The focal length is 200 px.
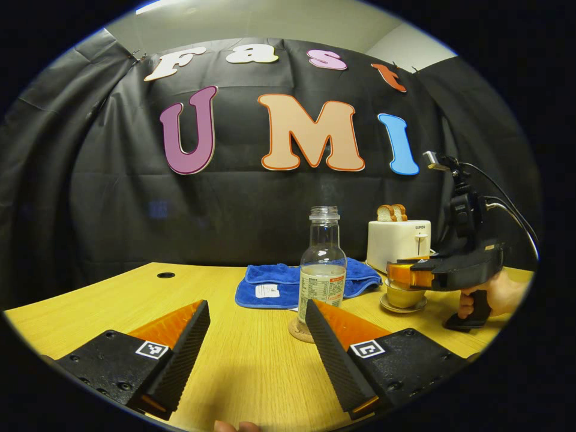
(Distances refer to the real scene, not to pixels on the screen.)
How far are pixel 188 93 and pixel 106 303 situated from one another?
69.3 centimetres

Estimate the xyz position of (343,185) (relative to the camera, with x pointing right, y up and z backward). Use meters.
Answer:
(0.156, 0.094, -0.512)

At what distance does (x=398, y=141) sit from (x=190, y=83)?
70.9cm

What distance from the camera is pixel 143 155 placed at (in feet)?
1.45

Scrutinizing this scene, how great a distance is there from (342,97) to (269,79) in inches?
9.69

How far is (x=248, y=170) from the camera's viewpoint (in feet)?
1.58

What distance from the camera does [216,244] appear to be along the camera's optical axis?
46.9 cm

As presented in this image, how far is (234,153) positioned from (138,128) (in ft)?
1.27

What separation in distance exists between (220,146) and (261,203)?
0.21 metres

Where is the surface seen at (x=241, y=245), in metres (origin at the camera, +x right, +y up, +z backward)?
(-0.119, -0.086, -0.477)

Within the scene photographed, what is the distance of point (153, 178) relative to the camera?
0.45m

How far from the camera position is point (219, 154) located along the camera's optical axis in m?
0.46

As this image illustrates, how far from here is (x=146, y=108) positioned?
0.43m

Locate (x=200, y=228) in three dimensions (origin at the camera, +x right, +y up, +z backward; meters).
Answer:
(-0.230, -0.039, -0.464)

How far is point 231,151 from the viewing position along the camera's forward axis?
46.8 centimetres

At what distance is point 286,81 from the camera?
1.588ft

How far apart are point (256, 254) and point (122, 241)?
44.0cm

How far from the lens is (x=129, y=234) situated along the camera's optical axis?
439 mm
